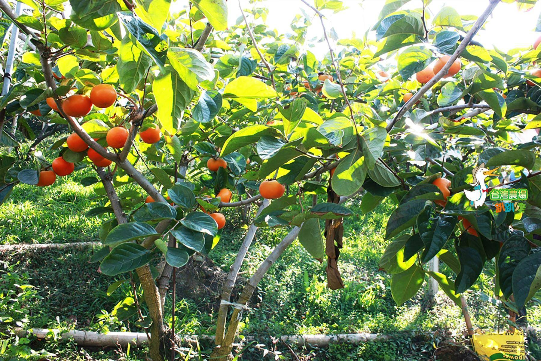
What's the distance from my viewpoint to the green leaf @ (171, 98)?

135.6 centimeters, roughly.

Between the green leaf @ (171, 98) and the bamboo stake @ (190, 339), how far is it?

approx 262.3 centimeters

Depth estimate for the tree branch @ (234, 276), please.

Somewhere near 336.2 centimeters.

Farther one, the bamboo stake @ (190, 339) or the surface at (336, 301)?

The surface at (336, 301), it's more distant.

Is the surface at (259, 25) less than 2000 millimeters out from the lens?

No

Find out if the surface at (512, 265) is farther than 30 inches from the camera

Yes

